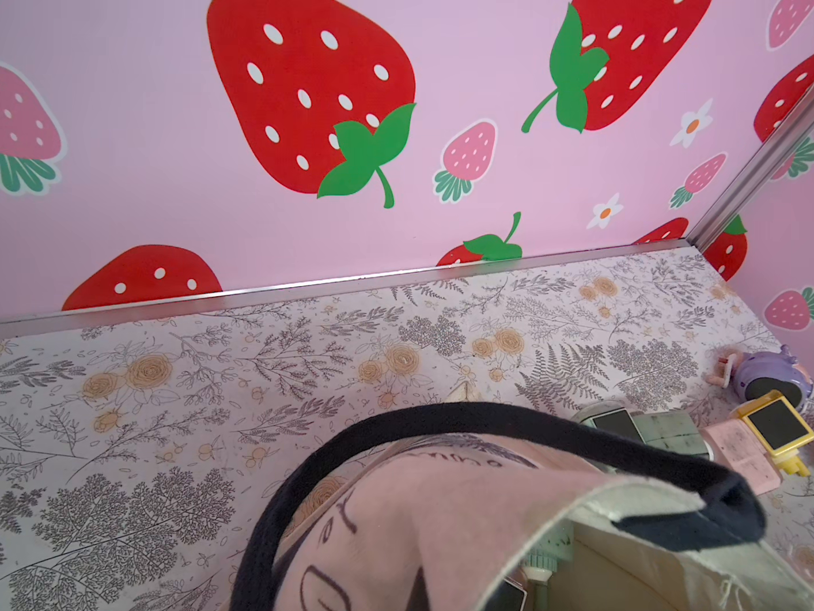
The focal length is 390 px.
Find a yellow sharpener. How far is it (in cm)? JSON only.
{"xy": [768, 414], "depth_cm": 43.5}
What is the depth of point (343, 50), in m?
0.32
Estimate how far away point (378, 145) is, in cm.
38.9
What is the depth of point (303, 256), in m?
0.46
